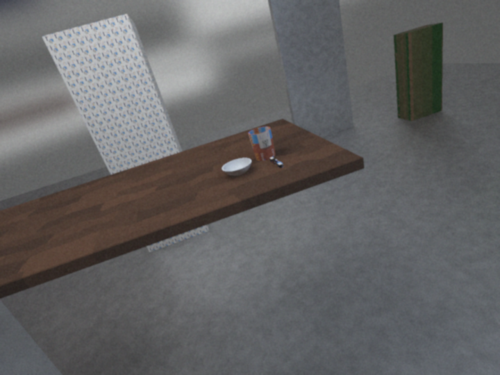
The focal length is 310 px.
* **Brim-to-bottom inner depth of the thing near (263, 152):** 7.4 cm
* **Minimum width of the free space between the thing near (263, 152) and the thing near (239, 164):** 3.6 cm
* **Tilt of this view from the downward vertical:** 65 deg
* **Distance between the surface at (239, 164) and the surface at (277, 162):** 11.1 cm
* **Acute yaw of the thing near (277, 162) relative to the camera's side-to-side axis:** 71 deg
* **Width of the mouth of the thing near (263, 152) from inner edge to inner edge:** 5.7 cm
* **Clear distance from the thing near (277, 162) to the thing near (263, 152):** 1.5 cm
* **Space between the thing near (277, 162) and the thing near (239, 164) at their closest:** 5.4 cm
